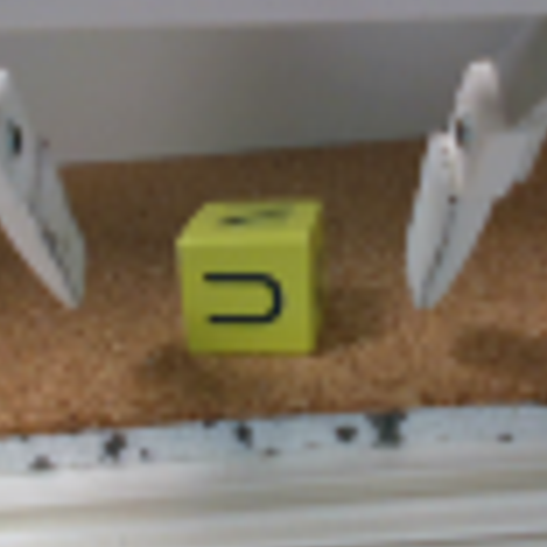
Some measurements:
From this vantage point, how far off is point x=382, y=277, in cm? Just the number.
24.7

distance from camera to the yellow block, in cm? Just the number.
19.0

